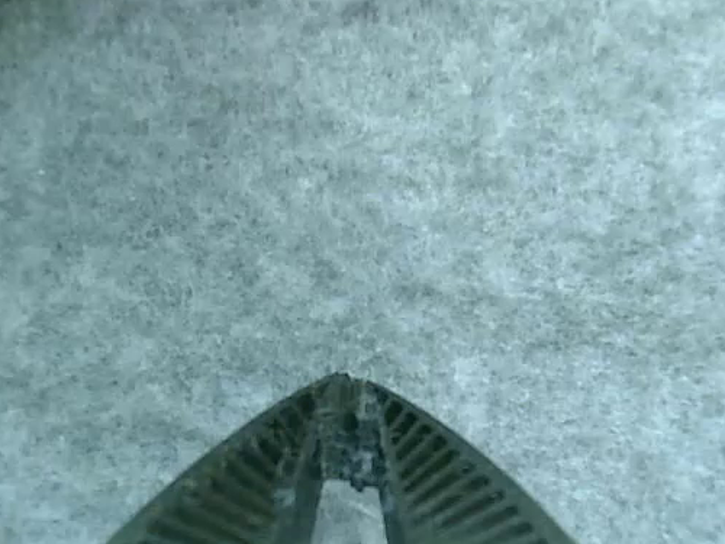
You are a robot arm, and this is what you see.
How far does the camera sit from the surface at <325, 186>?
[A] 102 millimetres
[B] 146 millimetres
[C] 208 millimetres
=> [B]
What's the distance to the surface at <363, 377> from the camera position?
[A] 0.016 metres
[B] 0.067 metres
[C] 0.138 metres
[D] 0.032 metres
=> [C]
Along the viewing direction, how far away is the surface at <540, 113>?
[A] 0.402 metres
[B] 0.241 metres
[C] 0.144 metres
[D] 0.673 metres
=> [C]
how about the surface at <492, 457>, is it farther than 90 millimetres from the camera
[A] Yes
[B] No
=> [A]
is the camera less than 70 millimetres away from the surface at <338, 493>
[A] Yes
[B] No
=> [B]
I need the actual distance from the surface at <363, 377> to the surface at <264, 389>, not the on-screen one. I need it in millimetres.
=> 21 millimetres.
